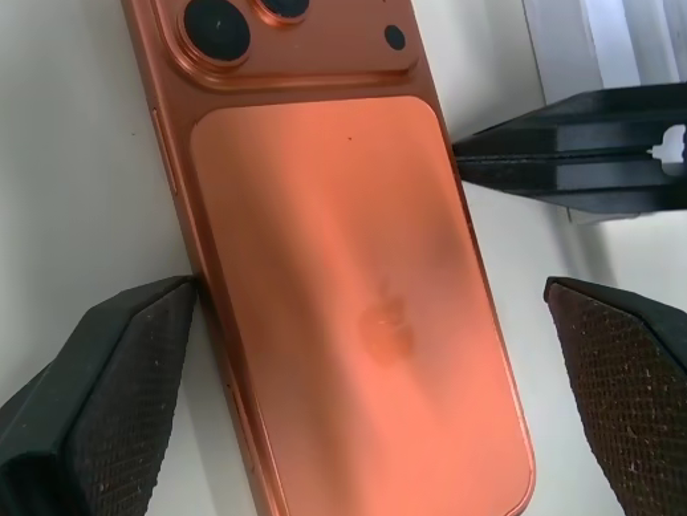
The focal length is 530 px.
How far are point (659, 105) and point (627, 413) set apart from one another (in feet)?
0.280

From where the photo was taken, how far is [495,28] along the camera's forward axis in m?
0.170

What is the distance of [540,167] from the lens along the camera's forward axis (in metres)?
0.129

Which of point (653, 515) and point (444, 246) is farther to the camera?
point (444, 246)

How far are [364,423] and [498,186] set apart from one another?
7.1cm

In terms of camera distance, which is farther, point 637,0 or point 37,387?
point 637,0

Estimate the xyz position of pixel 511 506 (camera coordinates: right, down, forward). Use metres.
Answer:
(0.039, 0.057, 0.123)

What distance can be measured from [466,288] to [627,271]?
0.108 metres

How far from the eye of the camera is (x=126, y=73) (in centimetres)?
9.6

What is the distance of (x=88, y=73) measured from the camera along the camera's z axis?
0.092 meters

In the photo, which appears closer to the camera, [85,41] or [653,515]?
[653,515]

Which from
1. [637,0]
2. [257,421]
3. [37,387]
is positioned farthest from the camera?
[637,0]

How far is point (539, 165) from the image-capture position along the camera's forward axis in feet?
0.423

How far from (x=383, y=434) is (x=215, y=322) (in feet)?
0.130

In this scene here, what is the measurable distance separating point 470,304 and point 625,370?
0.158ft

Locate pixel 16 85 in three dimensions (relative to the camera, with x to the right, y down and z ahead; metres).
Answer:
(-0.055, -0.029, 0.085)

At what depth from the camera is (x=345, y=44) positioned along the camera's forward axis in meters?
0.111

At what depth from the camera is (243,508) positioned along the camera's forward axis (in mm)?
98

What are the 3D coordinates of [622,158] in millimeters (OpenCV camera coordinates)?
(68, -24, 129)

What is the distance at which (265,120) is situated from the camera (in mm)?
98

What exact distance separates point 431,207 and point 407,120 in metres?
0.021

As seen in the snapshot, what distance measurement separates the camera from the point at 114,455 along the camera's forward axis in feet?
0.211

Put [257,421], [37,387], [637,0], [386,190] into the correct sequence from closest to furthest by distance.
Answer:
[37,387], [257,421], [386,190], [637,0]
